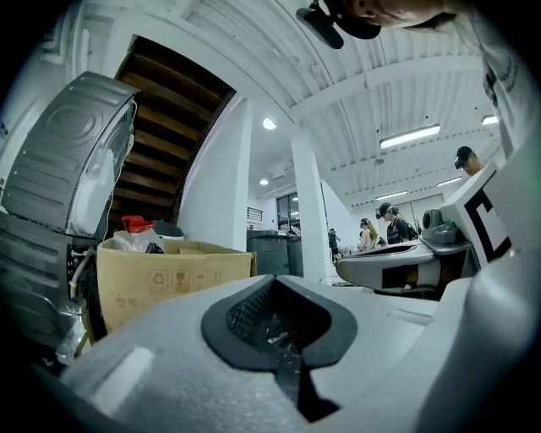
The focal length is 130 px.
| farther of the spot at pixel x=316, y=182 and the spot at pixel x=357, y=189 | spot at pixel x=357, y=189 |
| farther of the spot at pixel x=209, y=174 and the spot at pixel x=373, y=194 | spot at pixel x=373, y=194 |
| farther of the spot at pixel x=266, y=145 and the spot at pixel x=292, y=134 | spot at pixel x=266, y=145 |
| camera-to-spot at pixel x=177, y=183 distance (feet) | 5 |
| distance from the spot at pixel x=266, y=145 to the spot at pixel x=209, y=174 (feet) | 12 |
